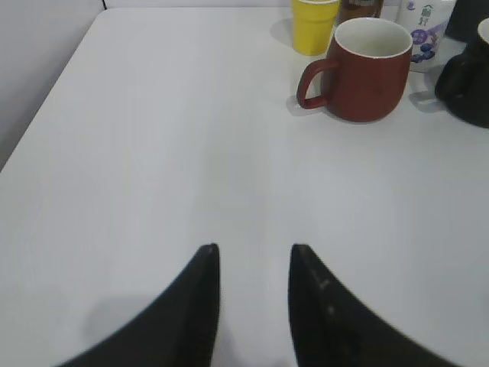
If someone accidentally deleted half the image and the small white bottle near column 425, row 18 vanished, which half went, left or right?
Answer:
Right.
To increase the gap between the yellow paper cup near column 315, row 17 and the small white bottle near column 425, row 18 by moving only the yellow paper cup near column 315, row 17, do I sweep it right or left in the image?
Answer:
Left.
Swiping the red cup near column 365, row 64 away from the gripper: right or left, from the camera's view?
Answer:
Right.
